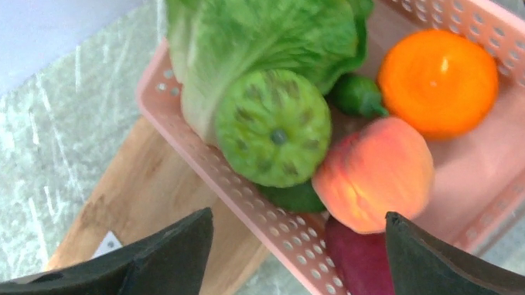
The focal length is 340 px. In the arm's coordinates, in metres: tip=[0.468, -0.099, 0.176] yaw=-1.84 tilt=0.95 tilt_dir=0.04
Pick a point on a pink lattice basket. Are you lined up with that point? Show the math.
Pink lattice basket: pixel (517, 137)
Going straight down, the gripper lands at: (344, 205)
Offset right in the picture ≈ 0.110 m
Offset up in the picture ≈ 0.050 m
Picture right, in the arm's axes = (cos(yaw), sin(yaw)) = (cos(-1.84), sin(-1.84)) = (-0.266, -0.964)
Picture up, in the arm's axes = (-sin(yaw), cos(yaw)) = (0.964, -0.266)
Move = offset right × picture right + offset up × picture up = 0.110 × (-0.266, -0.964) + 0.050 × (0.964, -0.266) = (0.019, -0.119) m
New position = tip + move = (0.468, -0.099) + (0.019, -0.119) = (0.487, -0.218) m
Distance to move = √(0.019² + (-0.119)²) = 0.121 m
Lined up (within 0.02 m)? 0.121 ≥ 0.02, so no
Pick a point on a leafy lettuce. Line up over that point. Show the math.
Leafy lettuce: pixel (270, 29)
Going straight down, the gripper lands at: (344, 205)
Offset right in the picture ≈ -0.045 m
Offset up in the picture ≈ 0.114 m
Picture right, in the arm's axes = (cos(yaw), sin(yaw)) = (cos(-1.84), sin(-1.84)) = (-0.266, -0.964)
Picture up, in the arm's axes = (-sin(yaw), cos(yaw)) = (0.964, -0.266)
Move = offset right × picture right + offset up × picture up = -0.045 × (-0.266, -0.964) + 0.114 × (0.964, -0.266) = (0.122, 0.013) m
New position = tip + move = (0.468, -0.099) + (0.122, 0.013) = (0.590, -0.086) m
Distance to move = √(0.122² + 0.013²) = 0.123 m
Lined up before moving (within 0.02 m)? 0.123 ≥ 0.02, so no
